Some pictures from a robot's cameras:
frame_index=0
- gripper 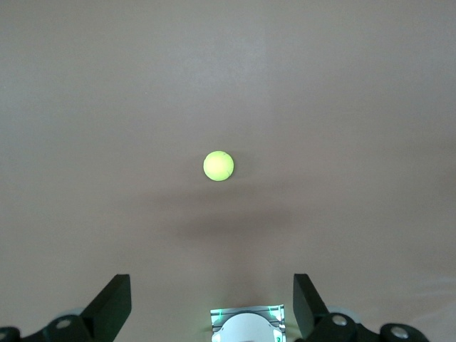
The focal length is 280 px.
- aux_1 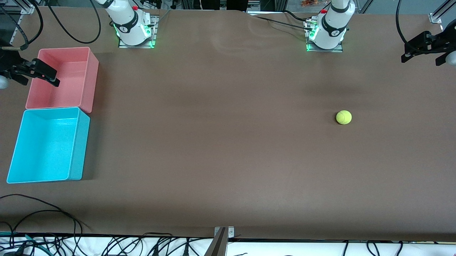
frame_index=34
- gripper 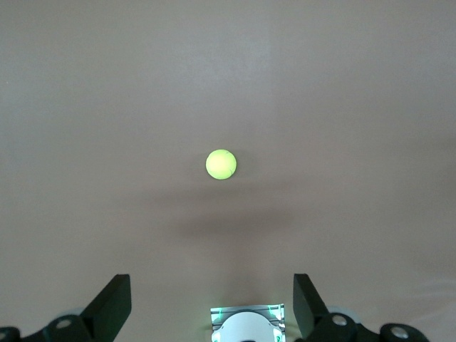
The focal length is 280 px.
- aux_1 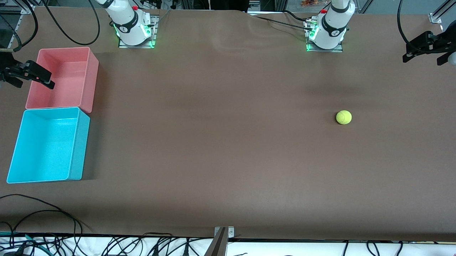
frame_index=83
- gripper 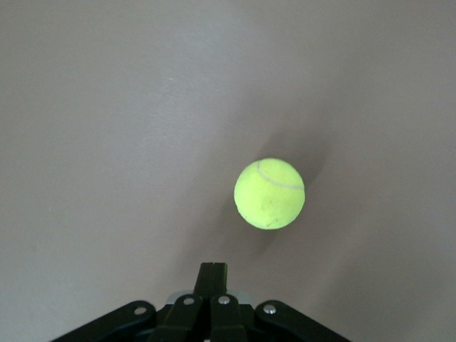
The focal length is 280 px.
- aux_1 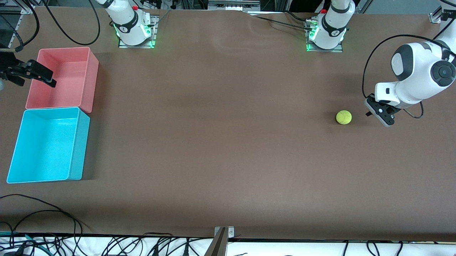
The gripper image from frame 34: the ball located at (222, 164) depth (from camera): 59.0 centimetres
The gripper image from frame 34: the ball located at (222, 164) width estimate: 6.8 centimetres
